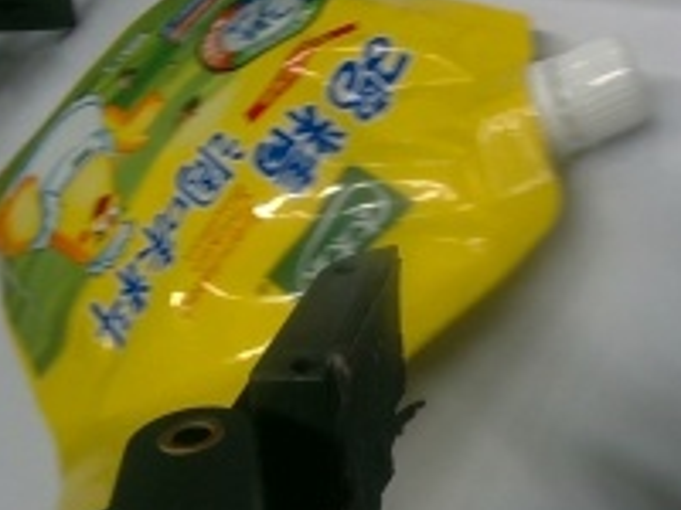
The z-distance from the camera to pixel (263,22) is 22cm.
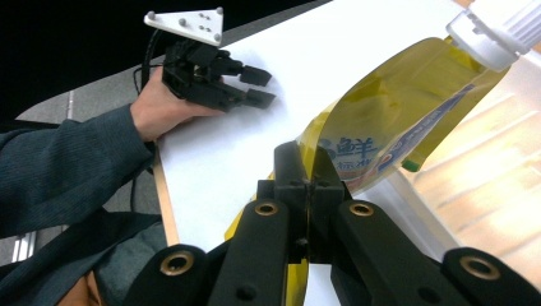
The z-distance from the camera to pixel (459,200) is 25cm.
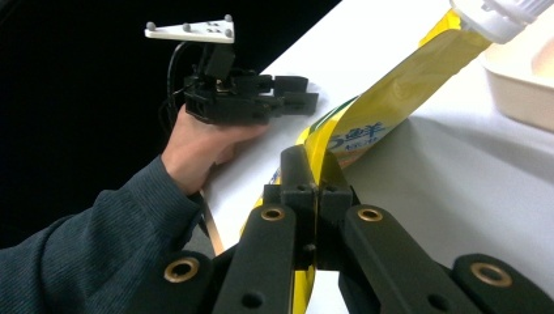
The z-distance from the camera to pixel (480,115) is 21cm.
